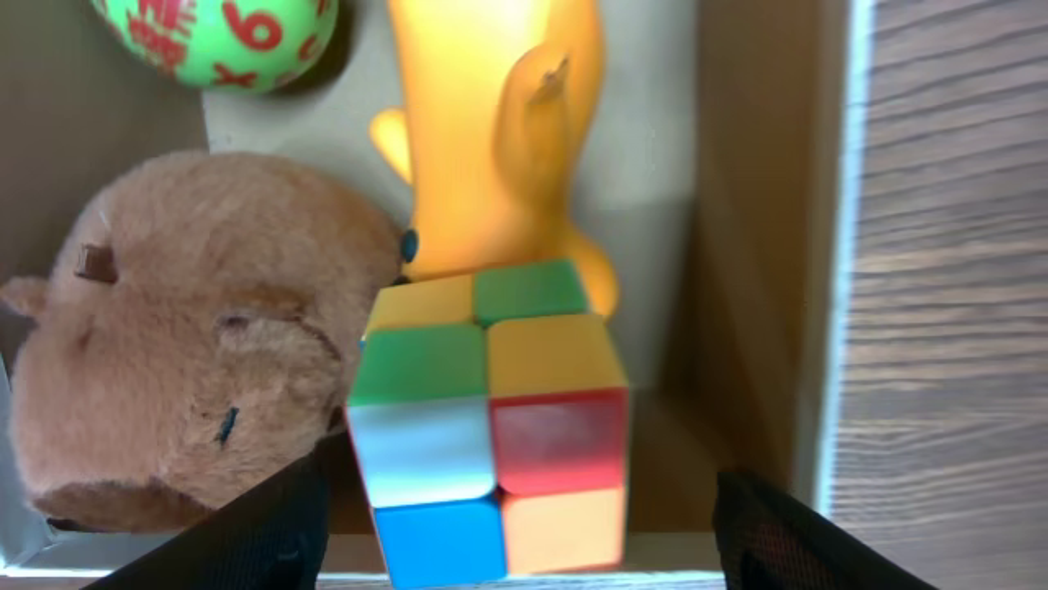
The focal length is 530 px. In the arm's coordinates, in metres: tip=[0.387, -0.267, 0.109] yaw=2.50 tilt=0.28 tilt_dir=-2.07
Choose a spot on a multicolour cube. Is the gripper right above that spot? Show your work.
Multicolour cube: at (493, 428)
Where the gripper would land: (521, 482)
Gap right in the picture ≈ -0.004 m
Gap up in the picture ≈ 0.012 m
Picture right, in the arm's axes = (cos(yaw), sin(yaw)) = (cos(2.50), sin(2.50)) = (-0.801, 0.598)
Picture up, in the arm's axes = (-sin(yaw), cos(yaw)) = (-0.598, -0.801)
Move = gap right × picture right + gap up × picture up = -0.004 × (-0.801, 0.598) + 0.012 × (-0.598, -0.801) = (-0.004, -0.012) m
Target = tip + move = (0.387, -0.267) + (-0.004, -0.012) = (0.383, -0.279) m
Distance to move = √((-0.004)² + (-0.012)²) = 0.013 m
Lined up (within 0.02 m)? 0.013 < 0.02, so yes
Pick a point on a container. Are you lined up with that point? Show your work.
Container: at (837, 246)
Where the gripper would land: (521, 482)
Gap right in the picture ≈ 0.058 m
Gap up in the picture ≈ 0.042 m
Picture right, in the arm's axes = (cos(yaw), sin(yaw)) = (cos(2.50), sin(2.50)) = (-0.801, 0.598)
Picture up, in the arm's axes = (-sin(yaw), cos(yaw)) = (-0.598, -0.801)
Move = gap right × picture right + gap up × picture up = 0.058 × (-0.801, 0.598) + 0.042 × (-0.598, -0.801) = (-0.072, 0.001) m
Target = tip + move = (0.387, -0.267) + (-0.072, 0.001) = (0.315, -0.266) m
Distance to move = √((-0.072)² + 0.001²) = 0.072 m
Lined up (within 0.02 m)? 0.072 ≥ 0.02, so no
